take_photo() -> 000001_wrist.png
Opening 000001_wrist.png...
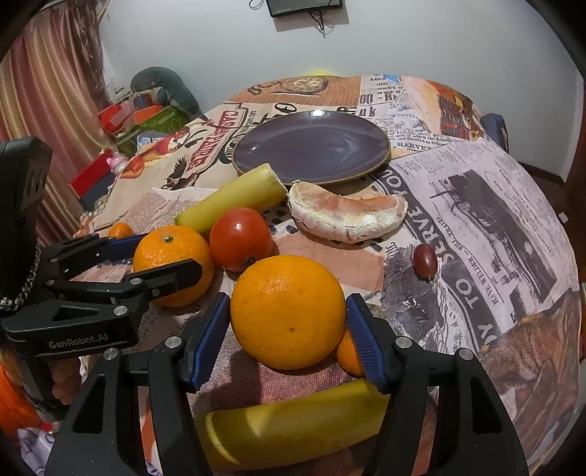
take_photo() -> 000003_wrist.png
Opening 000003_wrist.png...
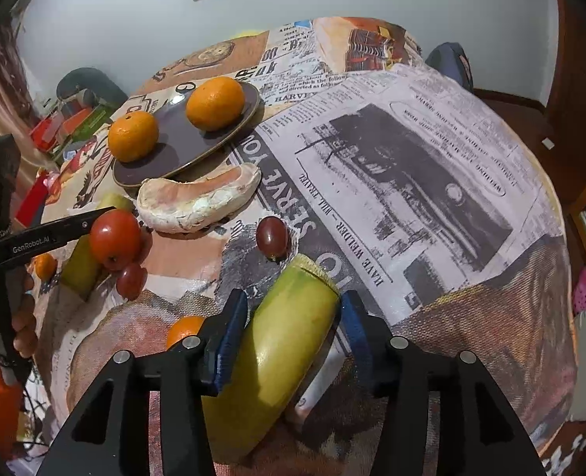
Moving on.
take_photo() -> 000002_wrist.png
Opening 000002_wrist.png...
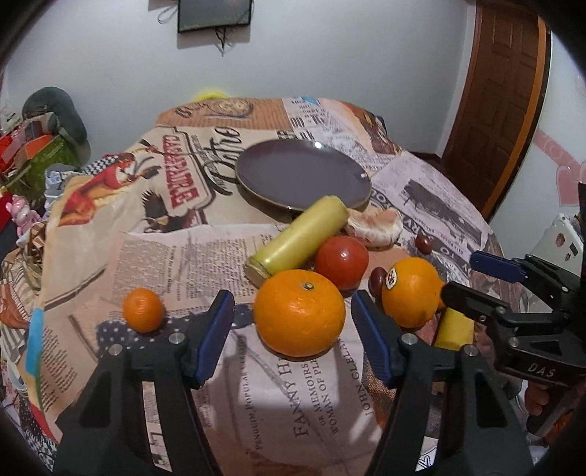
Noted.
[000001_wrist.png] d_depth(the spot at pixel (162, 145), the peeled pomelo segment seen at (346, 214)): 20.6 centimetres
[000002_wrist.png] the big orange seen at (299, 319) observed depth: 13.4 centimetres
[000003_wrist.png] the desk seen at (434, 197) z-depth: 14.0 centimetres
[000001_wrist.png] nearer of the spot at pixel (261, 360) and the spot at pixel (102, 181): The spot at pixel (261, 360)
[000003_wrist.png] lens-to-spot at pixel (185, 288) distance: 14.8 centimetres
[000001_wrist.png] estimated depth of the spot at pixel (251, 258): 15.6 centimetres
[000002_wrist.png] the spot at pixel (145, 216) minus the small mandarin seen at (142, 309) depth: 9.8 centimetres
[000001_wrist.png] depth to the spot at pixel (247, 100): 48.2 centimetres
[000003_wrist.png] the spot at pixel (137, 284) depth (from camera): 14.6 centimetres
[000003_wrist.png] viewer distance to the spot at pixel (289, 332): 9.8 centimetres
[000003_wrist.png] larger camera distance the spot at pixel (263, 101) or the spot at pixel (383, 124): The spot at pixel (263, 101)
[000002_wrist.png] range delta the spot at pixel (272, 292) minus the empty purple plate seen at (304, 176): -17.6 centimetres
